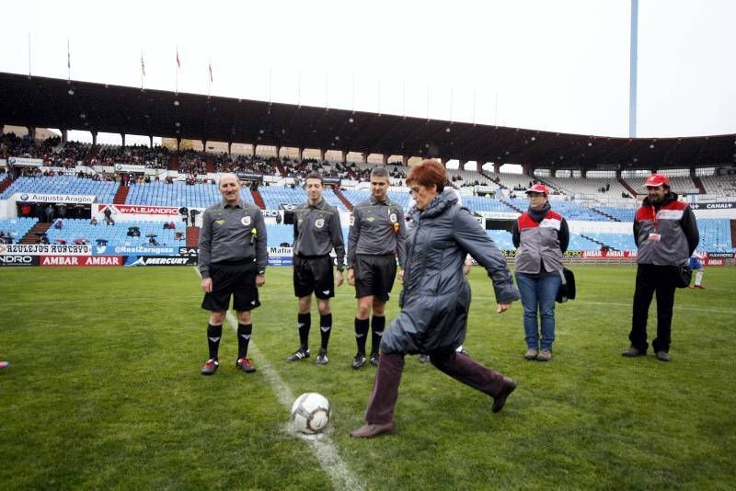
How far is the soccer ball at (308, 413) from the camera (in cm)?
345.7
